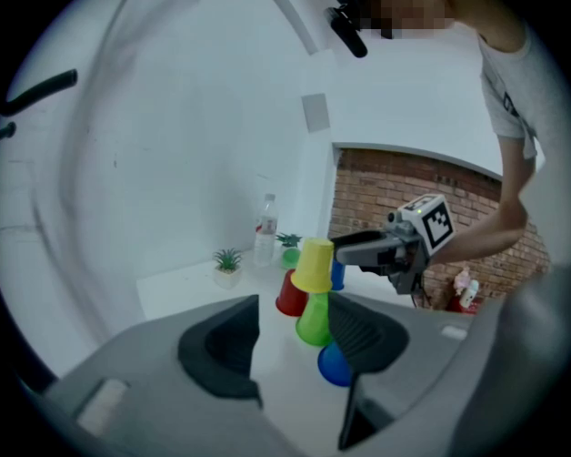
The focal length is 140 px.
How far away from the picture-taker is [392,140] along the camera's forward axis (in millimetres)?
582

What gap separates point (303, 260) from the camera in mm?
212

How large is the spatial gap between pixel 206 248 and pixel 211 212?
0.358ft

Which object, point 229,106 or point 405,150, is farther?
point 405,150

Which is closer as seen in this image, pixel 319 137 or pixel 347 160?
pixel 319 137

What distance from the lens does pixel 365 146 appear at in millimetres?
707

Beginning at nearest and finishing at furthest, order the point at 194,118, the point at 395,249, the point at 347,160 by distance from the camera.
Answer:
the point at 395,249
the point at 194,118
the point at 347,160

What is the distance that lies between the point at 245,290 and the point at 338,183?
0.897 metres

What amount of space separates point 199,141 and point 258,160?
242mm

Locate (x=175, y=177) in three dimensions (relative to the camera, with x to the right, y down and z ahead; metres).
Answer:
(-0.267, -0.121, 0.269)

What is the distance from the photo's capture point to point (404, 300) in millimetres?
287

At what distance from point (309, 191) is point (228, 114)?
0.590m

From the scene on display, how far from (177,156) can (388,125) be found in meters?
1.019

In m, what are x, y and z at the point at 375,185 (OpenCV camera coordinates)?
(0.596, -0.285, 0.783)

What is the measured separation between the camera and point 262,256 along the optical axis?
16.35 inches

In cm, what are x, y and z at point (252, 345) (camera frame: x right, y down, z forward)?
(-2.2, 7.7, 7.3)

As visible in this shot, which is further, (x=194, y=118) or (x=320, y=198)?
(x=320, y=198)

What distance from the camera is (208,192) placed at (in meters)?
0.360

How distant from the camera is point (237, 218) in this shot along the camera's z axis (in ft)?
1.553

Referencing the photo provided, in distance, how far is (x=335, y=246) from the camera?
0.244m

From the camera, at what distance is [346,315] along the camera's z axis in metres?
0.068

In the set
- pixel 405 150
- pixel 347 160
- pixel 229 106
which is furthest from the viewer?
pixel 347 160

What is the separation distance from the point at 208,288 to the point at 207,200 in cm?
23.7
